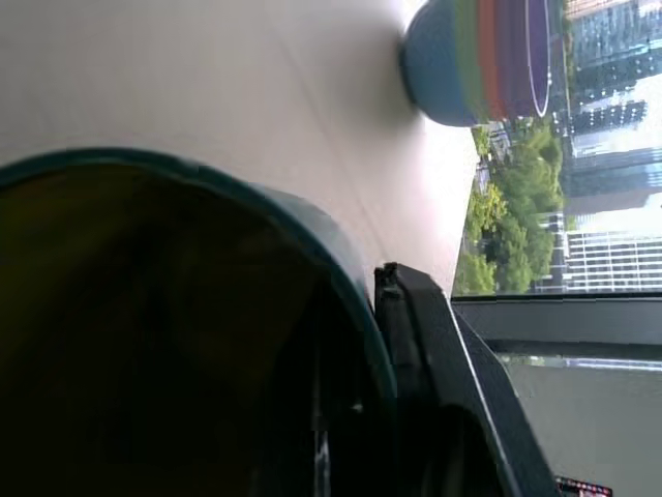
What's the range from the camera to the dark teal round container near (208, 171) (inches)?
Depth: 2.3 inches.

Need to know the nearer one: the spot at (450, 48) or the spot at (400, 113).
Pretty sure it's the spot at (450, 48).

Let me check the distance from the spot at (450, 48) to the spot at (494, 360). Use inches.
It comes to 12.1 inches.

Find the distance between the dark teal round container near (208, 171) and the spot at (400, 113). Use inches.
They're about 12.9 inches apart.

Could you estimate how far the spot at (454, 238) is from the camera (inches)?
It's roughly 20.9 inches from the lens.

